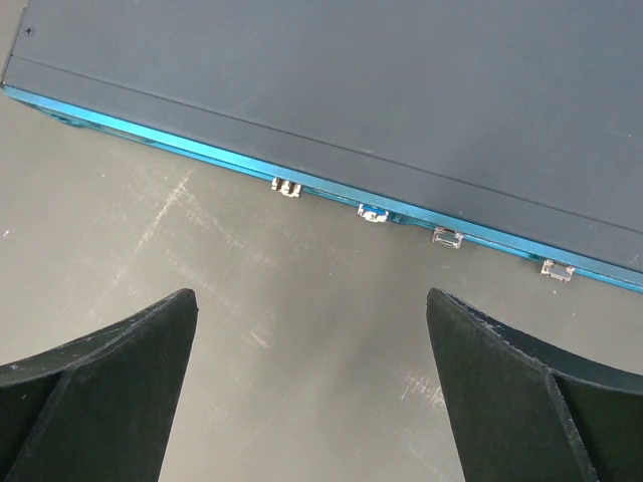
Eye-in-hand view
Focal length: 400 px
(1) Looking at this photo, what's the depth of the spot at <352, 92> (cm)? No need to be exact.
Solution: About 18 centimetres.
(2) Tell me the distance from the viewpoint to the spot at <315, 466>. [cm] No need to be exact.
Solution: About 21 centimetres.
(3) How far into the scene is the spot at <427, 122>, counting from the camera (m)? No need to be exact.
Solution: About 0.17 metres.
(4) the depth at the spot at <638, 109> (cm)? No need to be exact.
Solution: About 16 centimetres.
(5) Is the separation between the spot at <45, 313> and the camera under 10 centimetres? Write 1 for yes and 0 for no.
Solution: 0
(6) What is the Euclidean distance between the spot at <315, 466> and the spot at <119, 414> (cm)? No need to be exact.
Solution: About 15 centimetres.
